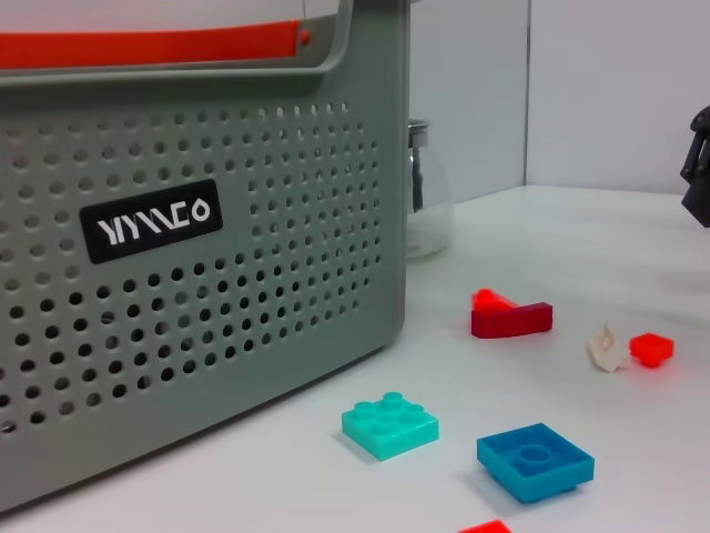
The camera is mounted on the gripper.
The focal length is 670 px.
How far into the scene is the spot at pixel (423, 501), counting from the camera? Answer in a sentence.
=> The range from the camera to the spot at pixel (423, 501) is 10.0 in.
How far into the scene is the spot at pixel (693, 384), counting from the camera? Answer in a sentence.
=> The range from the camera to the spot at pixel (693, 384) is 13.2 in.
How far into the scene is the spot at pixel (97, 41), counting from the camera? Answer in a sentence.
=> The range from the camera to the spot at pixel (97, 41) is 19.1 in.
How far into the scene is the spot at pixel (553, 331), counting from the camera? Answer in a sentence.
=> The range from the camera to the spot at pixel (553, 331) is 16.3 in.
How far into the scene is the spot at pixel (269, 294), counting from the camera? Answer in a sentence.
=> The range from the camera to the spot at pixel (269, 294) is 12.3 in.
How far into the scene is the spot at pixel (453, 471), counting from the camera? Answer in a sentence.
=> The range from the camera to the spot at pixel (453, 471) is 10.8 in.
